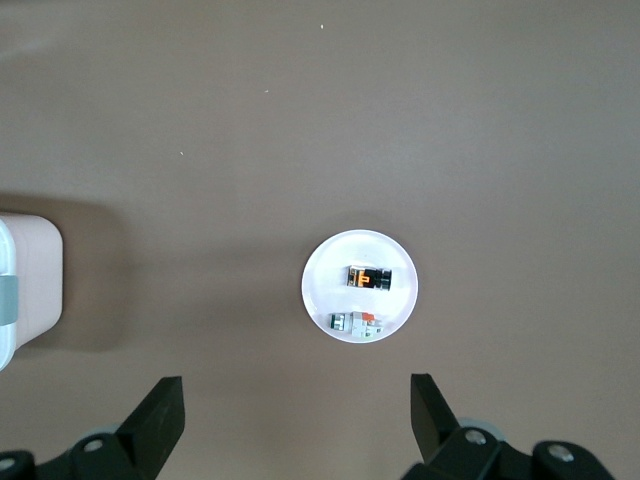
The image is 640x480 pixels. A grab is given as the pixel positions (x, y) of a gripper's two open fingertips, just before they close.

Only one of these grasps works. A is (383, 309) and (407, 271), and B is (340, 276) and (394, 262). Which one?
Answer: B

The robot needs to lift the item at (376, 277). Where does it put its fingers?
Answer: [[367, 290], [370, 260]]

